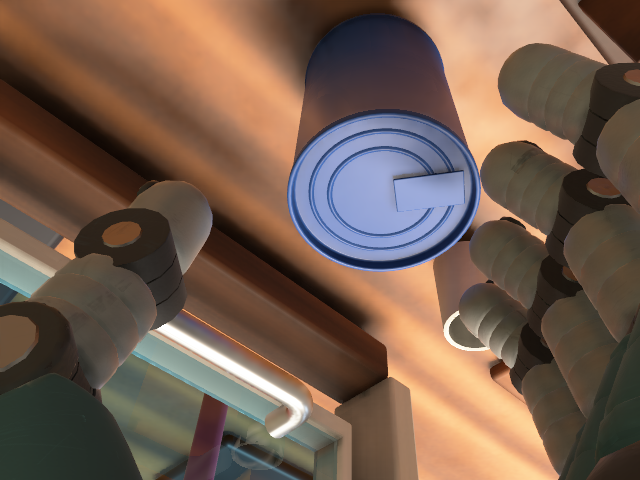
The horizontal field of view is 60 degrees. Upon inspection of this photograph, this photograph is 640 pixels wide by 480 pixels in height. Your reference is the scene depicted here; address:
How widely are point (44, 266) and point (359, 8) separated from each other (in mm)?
177

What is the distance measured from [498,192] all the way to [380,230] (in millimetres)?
84

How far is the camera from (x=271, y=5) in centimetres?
25.3

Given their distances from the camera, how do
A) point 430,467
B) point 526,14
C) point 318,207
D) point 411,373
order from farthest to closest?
point 430,467, point 411,373, point 526,14, point 318,207

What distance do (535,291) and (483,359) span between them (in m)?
0.287

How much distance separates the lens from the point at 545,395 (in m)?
0.133

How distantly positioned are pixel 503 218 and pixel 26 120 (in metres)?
0.220

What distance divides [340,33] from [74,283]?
18.0 centimetres

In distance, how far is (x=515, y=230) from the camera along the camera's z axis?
141 millimetres

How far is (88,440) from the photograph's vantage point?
8.4cm

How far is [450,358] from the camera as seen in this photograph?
40.2 cm

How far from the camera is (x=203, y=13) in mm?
256

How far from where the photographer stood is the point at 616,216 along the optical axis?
0.105 meters

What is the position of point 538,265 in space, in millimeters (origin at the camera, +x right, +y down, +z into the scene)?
(51, 6, 131)

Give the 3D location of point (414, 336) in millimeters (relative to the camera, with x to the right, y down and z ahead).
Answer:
(66, 67, 389)

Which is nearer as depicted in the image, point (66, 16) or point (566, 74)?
point (566, 74)

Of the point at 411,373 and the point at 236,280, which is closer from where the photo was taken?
the point at 236,280

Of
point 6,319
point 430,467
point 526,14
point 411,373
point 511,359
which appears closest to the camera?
point 6,319

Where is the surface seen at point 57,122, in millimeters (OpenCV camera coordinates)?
(-128, -57, 272)

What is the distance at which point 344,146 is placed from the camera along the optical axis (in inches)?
7.40

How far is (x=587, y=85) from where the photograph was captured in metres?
0.102

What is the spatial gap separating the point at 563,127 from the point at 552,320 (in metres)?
0.042

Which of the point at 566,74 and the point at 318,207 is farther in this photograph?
the point at 318,207
